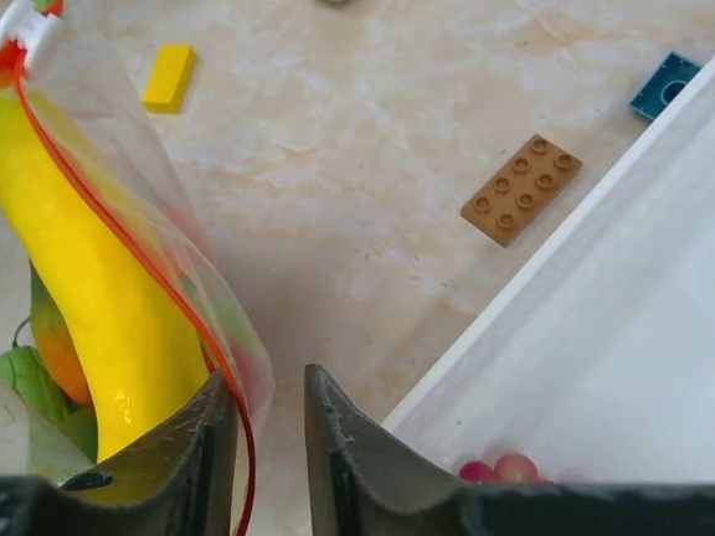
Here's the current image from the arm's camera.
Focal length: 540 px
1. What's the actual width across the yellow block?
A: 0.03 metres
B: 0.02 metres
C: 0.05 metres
A: 0.03 metres
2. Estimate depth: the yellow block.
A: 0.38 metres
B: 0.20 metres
A: 0.38 metres
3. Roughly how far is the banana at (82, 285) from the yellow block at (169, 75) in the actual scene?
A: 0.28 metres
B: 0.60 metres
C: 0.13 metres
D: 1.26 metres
A: 0.28 metres
